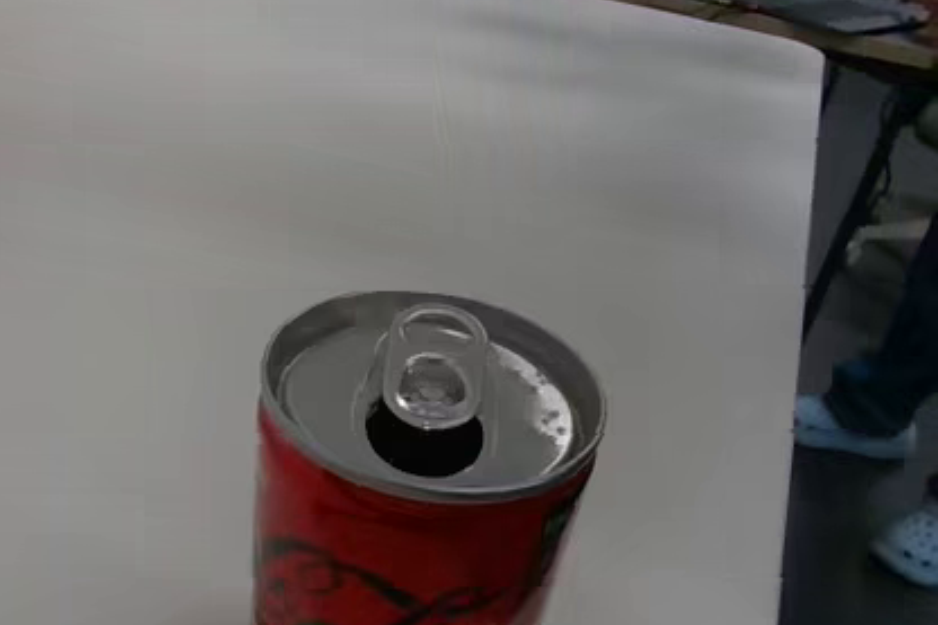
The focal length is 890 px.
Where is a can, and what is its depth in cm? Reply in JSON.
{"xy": [418, 581], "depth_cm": 12.5}
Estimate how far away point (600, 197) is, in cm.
46.6
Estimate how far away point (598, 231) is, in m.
0.43
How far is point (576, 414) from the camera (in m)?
0.13
